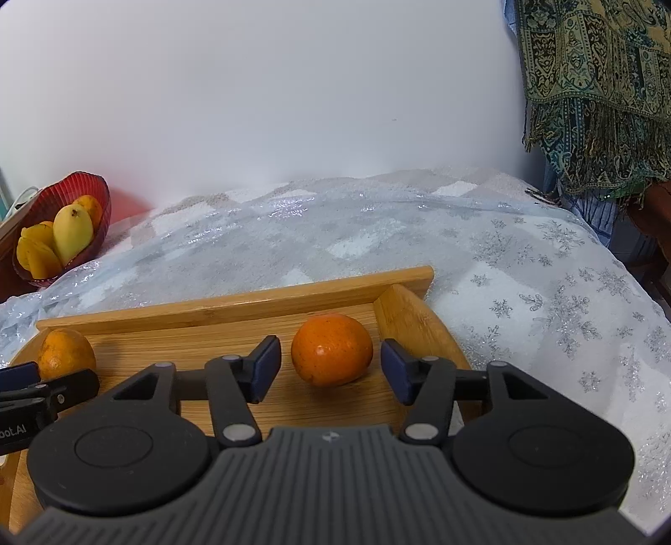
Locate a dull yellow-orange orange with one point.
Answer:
(65, 354)

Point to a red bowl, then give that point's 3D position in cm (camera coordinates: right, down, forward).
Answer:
[84, 189], at (-43.8, -13.9, 40.9)

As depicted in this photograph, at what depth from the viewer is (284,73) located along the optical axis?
40.3 centimetres

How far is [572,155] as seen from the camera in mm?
310

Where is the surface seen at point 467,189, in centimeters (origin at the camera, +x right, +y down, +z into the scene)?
(18.1, -10.5, 38.5)

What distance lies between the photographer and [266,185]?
0.511m

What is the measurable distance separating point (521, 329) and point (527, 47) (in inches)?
17.78

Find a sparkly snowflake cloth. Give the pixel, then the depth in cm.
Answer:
(545, 294), 21.1 cm

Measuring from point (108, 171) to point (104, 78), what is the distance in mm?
185

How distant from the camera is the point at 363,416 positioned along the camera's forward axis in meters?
0.152

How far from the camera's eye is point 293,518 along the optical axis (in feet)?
0.116

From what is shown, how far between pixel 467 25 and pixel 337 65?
22.6cm

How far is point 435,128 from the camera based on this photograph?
18.25 inches

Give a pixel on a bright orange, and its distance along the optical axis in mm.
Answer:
(331, 354), 127 mm

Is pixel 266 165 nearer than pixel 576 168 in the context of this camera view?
No

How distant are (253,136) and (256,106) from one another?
0.163 feet

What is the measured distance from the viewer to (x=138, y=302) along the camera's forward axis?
0.268 metres

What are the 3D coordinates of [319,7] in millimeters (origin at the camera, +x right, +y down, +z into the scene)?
(-19, -381, 338)

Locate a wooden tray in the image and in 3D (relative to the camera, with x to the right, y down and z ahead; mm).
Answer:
(235, 302), at (-68, 24, 211)

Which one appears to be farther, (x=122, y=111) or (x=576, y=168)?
(x=122, y=111)

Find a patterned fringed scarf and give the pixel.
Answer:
[596, 92]

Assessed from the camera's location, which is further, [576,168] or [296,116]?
[296,116]

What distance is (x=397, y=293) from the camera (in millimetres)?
194
